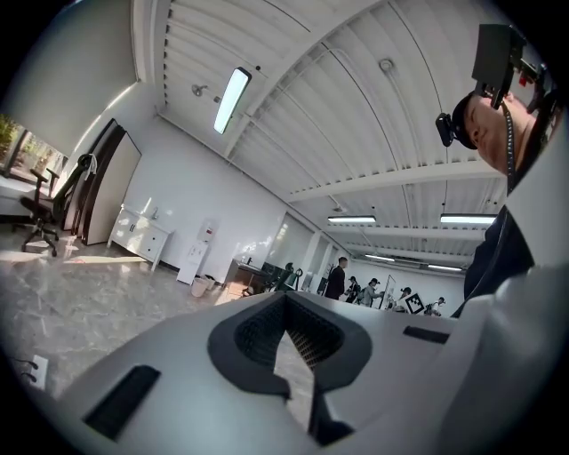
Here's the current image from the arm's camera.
Input: What depth does the camera see the point at x=166, y=151 at?
1) 7 feet 2) 15 feet
Output: 1
Input: camera to the point at x=260, y=206 distance pls
1) 37 feet 2) 25 feet 3) 17 feet 4) 12 feet
Output: 4
Input: Ranking the point at x=166, y=154 and the point at x=404, y=228 by distance from the camera, which comes out farther?
1) the point at x=166, y=154 2) the point at x=404, y=228
Output: 2
